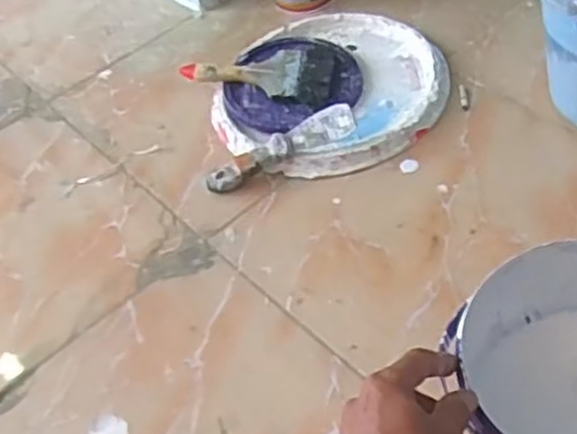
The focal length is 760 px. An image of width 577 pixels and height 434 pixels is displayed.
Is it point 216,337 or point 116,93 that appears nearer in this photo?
point 216,337

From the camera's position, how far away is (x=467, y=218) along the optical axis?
0.82m

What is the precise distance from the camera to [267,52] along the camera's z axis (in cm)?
104.7

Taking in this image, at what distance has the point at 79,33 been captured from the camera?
4.073ft

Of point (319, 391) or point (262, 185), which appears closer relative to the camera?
point (319, 391)

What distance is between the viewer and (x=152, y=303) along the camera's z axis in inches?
33.27

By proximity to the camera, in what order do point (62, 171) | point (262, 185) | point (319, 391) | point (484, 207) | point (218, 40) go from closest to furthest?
point (319, 391)
point (484, 207)
point (262, 185)
point (62, 171)
point (218, 40)

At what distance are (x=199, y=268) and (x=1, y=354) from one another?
0.22 meters

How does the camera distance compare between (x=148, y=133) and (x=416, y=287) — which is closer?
(x=416, y=287)

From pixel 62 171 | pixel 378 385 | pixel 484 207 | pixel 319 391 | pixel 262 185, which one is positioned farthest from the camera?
pixel 62 171

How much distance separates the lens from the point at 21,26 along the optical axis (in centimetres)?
128.2

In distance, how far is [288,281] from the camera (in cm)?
82.5

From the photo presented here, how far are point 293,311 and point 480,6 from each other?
55.6 cm

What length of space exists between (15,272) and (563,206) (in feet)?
2.06

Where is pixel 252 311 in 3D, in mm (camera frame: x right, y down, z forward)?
(-37, 99, 806)

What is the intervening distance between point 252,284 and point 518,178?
12.77 inches

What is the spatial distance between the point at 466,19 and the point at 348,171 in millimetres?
323

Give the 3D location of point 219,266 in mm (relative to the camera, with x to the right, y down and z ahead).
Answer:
(-75, 55, 858)

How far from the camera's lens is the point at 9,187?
1020 mm

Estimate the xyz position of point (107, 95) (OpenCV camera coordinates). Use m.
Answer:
(-0.252, -0.173, 1.108)

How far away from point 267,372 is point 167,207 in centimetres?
27.5

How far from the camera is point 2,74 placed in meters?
1.20

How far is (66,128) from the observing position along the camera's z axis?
1.07 meters
